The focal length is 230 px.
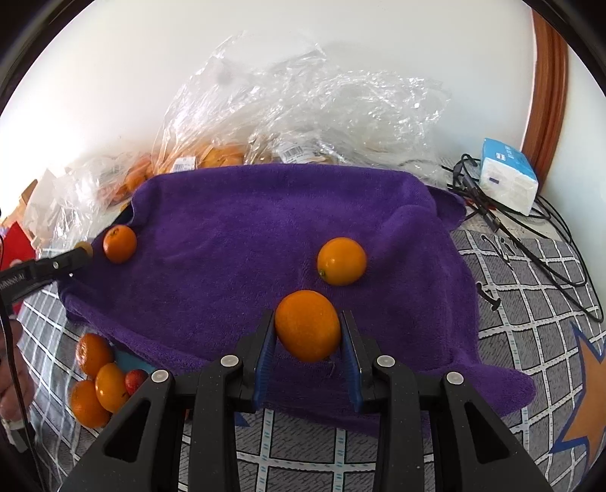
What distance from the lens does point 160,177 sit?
0.254m

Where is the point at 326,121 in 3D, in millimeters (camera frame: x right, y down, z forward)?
(25, -180, 269)

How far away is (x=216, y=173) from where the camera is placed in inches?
9.53

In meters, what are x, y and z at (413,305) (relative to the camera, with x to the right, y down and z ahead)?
(0.066, 0.030, 0.133)

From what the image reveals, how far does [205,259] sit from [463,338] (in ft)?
0.669

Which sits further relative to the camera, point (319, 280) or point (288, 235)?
point (288, 235)

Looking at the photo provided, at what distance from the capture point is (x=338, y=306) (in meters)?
0.153

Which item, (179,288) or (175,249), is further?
(175,249)

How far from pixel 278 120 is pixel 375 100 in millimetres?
132

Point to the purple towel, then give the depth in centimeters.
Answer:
(235, 227), 21.6 centimeters

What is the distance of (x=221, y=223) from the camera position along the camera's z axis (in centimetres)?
22.3

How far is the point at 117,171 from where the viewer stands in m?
0.271

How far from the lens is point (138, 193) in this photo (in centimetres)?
23.5

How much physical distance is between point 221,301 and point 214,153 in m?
0.231

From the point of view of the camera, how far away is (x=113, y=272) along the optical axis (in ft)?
0.616

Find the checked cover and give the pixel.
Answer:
[530,326]

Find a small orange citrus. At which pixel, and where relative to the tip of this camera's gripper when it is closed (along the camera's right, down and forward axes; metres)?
[308,326], offset (-0.001, -0.007, -0.030)

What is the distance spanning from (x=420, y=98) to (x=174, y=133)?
360 mm

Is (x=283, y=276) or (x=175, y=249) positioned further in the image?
(x=175, y=249)

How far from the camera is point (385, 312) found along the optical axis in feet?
0.478
